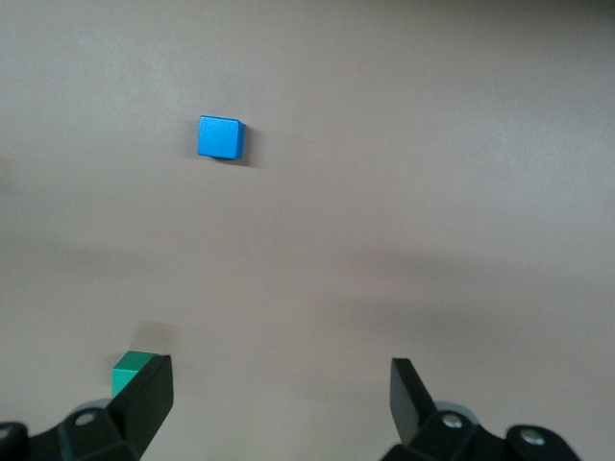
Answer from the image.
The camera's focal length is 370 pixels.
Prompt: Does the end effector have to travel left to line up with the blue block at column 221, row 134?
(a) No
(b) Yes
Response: b

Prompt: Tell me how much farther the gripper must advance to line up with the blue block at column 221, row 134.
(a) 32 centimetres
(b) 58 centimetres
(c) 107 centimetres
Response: a

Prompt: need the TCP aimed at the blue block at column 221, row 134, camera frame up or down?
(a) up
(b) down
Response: a

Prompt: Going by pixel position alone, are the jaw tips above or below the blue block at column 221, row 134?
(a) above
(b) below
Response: b

